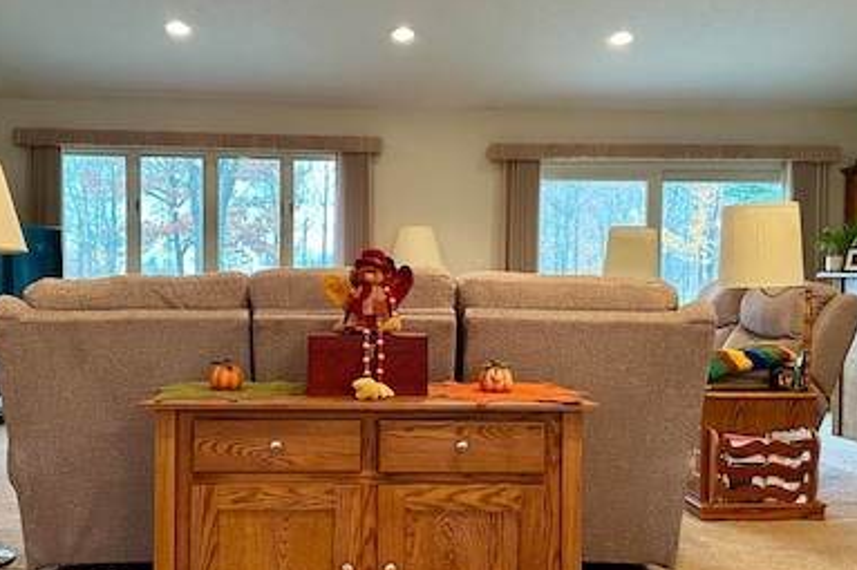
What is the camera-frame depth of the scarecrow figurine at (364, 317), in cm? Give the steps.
Opposite edges: (357, 256), (396, 394)
True span across the line of sight ≈ 37.1 cm
Span in pixels = √((396 − 357)² + (394 − 256)²) = 143 px
Focal length ≈ 990 px
Distance = focal length × true span ÷ span in pixels = 990 × 37.1 ÷ 143 = 256.8 cm
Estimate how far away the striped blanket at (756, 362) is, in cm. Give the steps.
Opposite edges: (708, 371), (796, 352)
True span across the line of sight ≈ 38.3 cm
Span in pixels = √((796 − 708)² + (371 − 352)²) = 90 px
Distance = focal length × true span ÷ span in pixels = 990 × 38.3 ÷ 90 = 421.3 cm
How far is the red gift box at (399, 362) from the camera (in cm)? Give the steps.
Opposite edges: (307, 364), (428, 364)
True span across the line of sight ≈ 30.5 cm
Span in pixels = 428 − 307 = 121 px
Distance = focal length × true span ÷ span in pixels = 990 × 30.5 ÷ 121 = 249.5 cm
